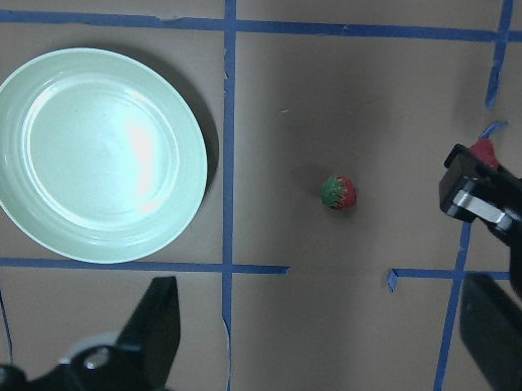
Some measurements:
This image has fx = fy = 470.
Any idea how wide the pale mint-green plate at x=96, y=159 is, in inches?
roughly 8 in

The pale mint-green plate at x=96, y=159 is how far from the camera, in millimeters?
roughly 436 mm

